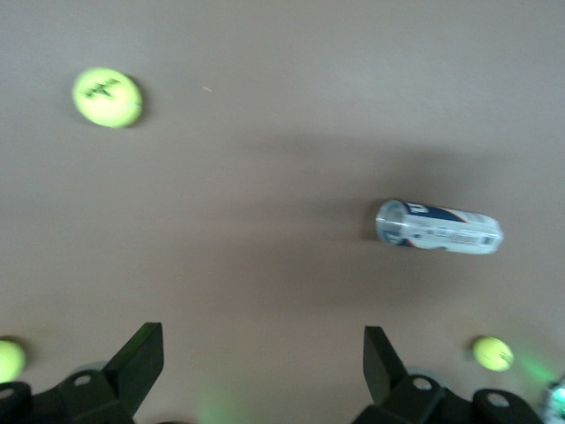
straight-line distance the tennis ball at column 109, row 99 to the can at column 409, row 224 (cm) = 45
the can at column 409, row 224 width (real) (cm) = 7
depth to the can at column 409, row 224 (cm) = 54
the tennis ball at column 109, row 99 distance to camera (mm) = 394
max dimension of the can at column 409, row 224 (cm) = 22
